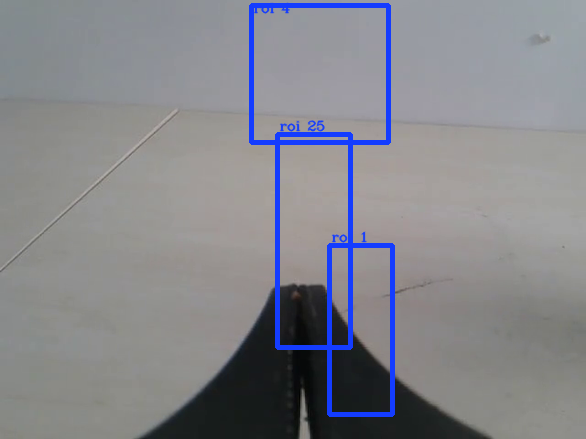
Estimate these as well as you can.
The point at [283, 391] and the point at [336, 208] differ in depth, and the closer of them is the point at [283, 391].
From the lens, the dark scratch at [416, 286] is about 0.39 metres away.
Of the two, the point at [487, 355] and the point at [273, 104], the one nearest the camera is the point at [487, 355].
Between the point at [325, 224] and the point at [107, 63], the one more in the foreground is the point at [325, 224].
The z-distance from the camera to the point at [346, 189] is 0.53 metres.
